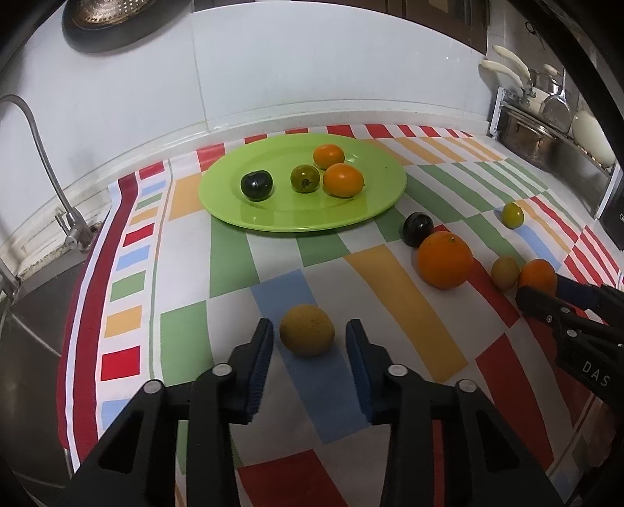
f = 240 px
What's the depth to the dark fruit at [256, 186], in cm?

Approximately 20.5 cm

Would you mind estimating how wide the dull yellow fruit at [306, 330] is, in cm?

Approximately 2.7 cm

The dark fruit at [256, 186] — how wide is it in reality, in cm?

Approximately 3.0 cm

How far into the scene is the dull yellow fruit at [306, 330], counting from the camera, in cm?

Approximately 11.2 cm

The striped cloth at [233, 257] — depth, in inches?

Approximately 7.0 in

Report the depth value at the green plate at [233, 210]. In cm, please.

Approximately 19.1 cm

